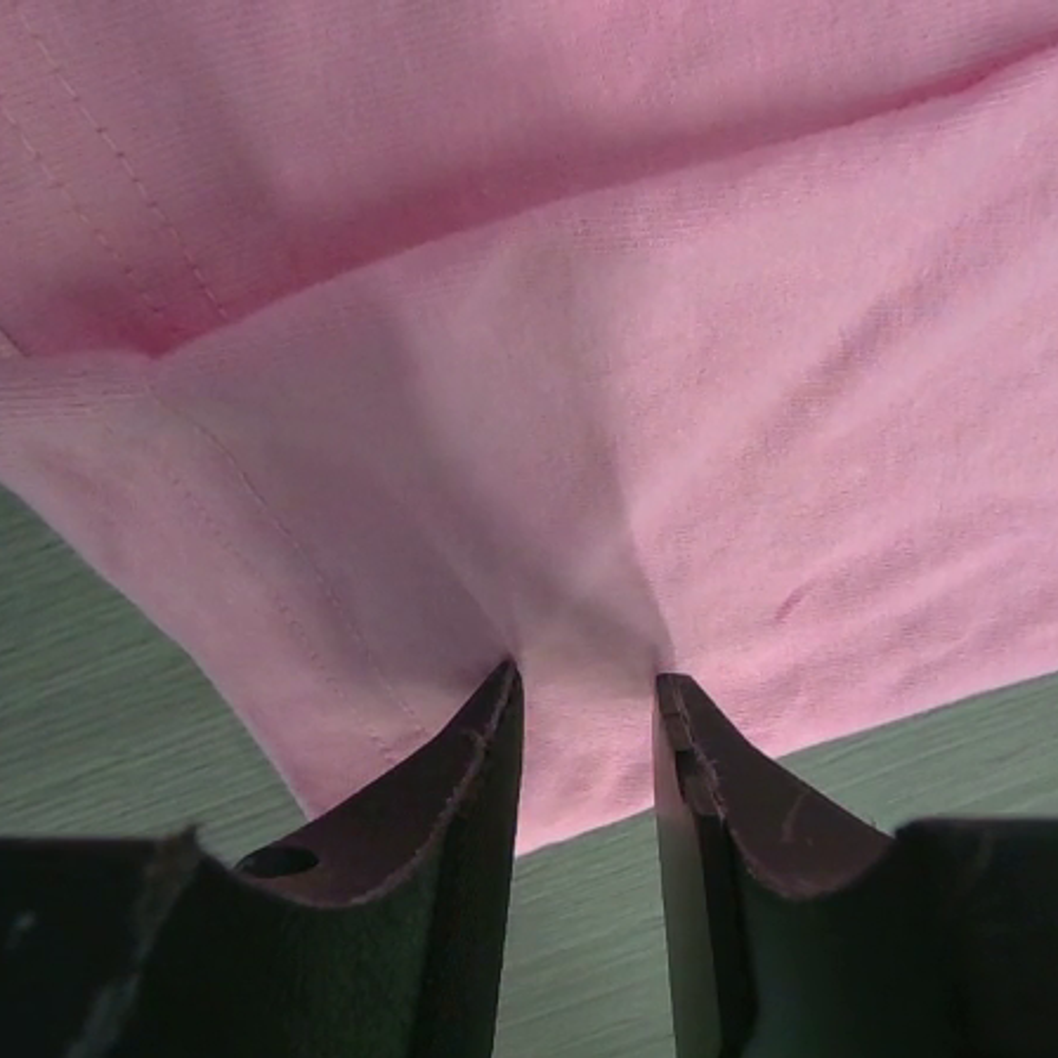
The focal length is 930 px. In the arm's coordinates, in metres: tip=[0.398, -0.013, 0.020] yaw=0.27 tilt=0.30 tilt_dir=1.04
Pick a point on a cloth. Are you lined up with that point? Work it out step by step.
Cloth: pixel (856, 364)
Going straight down, the gripper lands at: (588, 669)
Error right in the picture: about 0.036 m
Error up in the picture: about 0.052 m
Picture right, in the arm's axes = (cos(yaw), sin(yaw)) = (cos(0.27), sin(0.27)) = (0.964, 0.267)
Picture up, in the arm's axes = (-sin(yaw), cos(yaw)) = (-0.267, 0.964)
Move = error right * picture right + error up * picture up = 0.036 * (0.964, 0.267) + 0.052 * (-0.267, 0.964) = (0.021, 0.060) m
New position = tip + move = (0.398, -0.013) + (0.021, 0.060) = (0.419, 0.047) m
Length of the move = sqrt(0.021^2 + 0.060^2) = 0.064 m
Lined up (within 0.02 m)? 0.064 >= 0.02, so no
